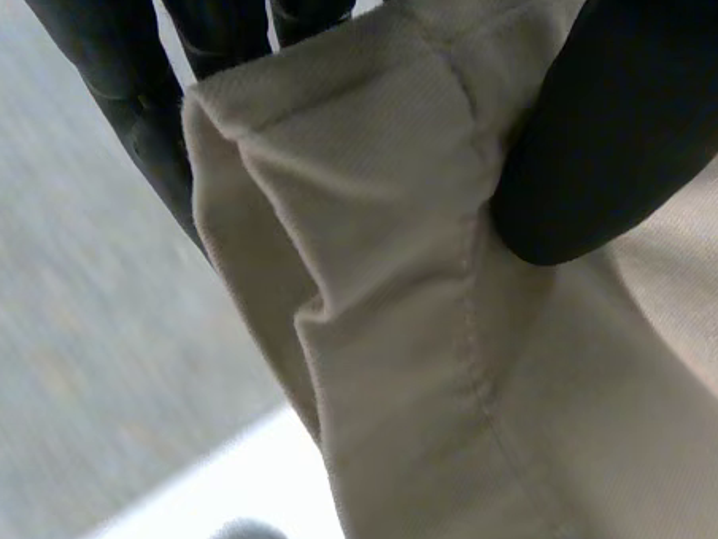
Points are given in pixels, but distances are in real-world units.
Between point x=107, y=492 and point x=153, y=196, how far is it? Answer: 28.7 cm
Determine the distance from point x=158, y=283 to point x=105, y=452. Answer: 16.9 cm
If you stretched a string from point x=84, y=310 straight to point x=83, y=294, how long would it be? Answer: 1.5 cm
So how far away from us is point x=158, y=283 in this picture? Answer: 59.8 cm
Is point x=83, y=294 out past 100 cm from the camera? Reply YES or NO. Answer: NO
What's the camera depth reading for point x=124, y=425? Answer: 60.5 cm
